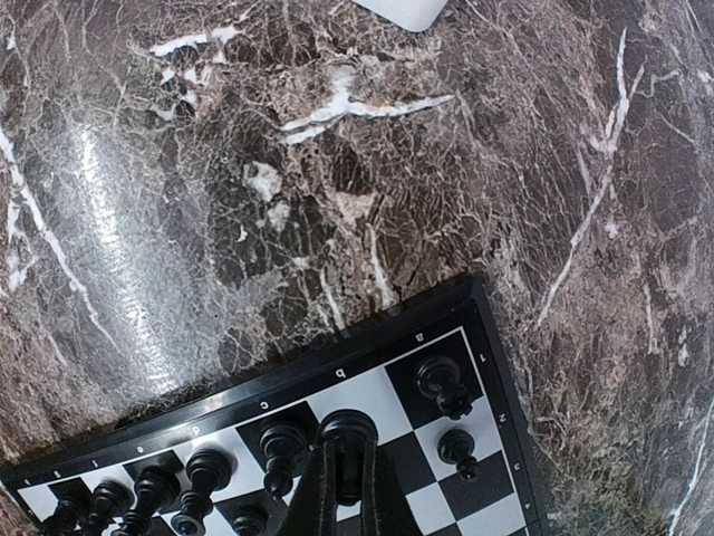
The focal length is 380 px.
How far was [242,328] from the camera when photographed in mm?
149

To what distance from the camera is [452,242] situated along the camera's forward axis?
0.150 metres

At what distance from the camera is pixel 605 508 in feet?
0.592

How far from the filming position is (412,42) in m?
0.138

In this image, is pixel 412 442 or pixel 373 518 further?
pixel 412 442

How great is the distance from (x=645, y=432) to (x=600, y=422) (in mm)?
49

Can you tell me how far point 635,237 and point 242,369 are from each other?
19.8 cm

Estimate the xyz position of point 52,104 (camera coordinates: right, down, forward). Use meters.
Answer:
(-0.136, -0.076, 0.130)

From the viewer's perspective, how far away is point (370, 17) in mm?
135

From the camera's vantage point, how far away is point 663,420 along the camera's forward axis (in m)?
0.174

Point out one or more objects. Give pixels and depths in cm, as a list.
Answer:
- board (368, 350): 13.6 cm

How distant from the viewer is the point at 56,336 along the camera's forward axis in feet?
0.472

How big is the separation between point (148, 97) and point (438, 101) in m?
0.120

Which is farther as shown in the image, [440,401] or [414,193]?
[414,193]

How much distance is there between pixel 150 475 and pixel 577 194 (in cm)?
22.7

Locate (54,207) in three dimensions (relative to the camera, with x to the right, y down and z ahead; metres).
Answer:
(-0.132, -0.028, 0.136)

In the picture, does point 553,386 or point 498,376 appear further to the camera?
point 553,386

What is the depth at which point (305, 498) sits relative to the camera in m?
0.069
